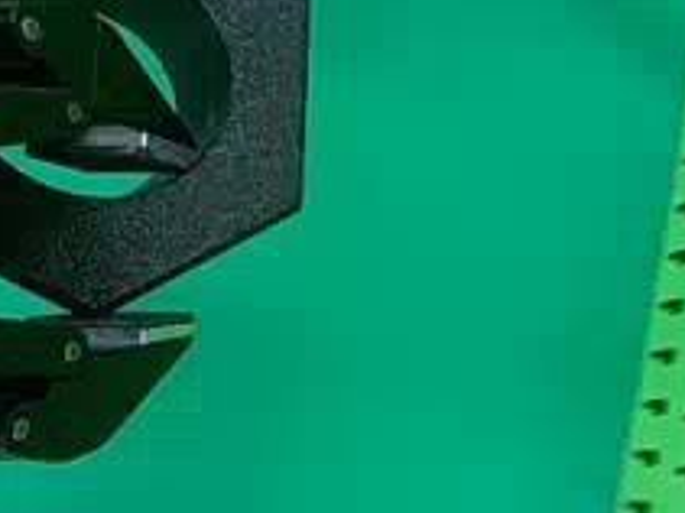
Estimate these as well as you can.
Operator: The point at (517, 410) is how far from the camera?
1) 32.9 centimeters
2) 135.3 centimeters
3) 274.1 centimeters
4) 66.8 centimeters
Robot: 4
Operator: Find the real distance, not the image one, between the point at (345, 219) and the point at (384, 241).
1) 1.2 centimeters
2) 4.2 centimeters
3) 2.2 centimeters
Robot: 2
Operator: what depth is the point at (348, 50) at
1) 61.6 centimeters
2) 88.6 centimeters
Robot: 1
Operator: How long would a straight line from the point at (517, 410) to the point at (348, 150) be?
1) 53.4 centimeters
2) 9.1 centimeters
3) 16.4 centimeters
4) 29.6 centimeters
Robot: 4
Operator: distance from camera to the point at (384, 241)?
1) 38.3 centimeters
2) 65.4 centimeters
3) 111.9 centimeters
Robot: 2
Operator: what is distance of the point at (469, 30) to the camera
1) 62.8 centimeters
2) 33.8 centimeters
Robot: 1
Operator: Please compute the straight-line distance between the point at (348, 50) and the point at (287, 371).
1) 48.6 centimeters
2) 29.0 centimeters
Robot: 2
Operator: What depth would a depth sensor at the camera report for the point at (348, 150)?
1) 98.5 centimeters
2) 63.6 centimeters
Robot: 2
